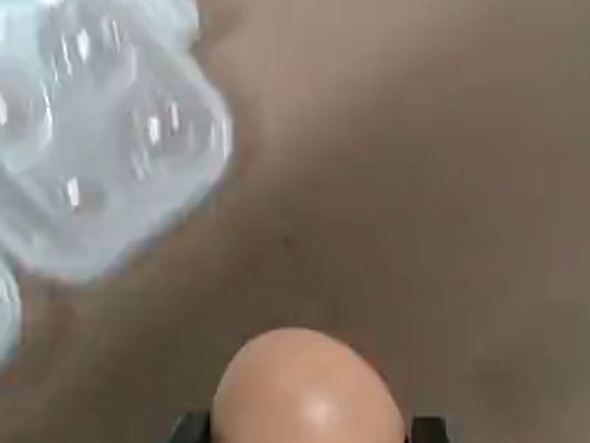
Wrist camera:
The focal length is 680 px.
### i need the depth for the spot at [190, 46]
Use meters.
Maybe 0.296 m.

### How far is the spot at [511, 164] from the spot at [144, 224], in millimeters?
Around 174 mm.

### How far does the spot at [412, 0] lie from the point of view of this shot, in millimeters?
Estimated at 302 mm.

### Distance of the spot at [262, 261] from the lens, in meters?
The spot at [262, 261] sits about 0.320 m away.

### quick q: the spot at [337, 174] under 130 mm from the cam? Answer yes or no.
no

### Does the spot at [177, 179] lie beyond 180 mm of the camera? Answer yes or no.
yes

